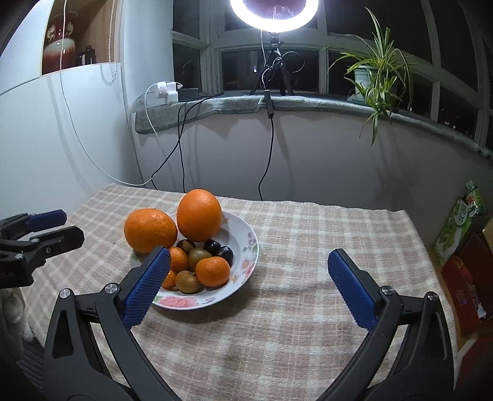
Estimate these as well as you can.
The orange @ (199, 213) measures 64 millimetres across.
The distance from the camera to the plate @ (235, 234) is 276 millimetres.
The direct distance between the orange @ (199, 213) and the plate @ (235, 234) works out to 65 millimetres.
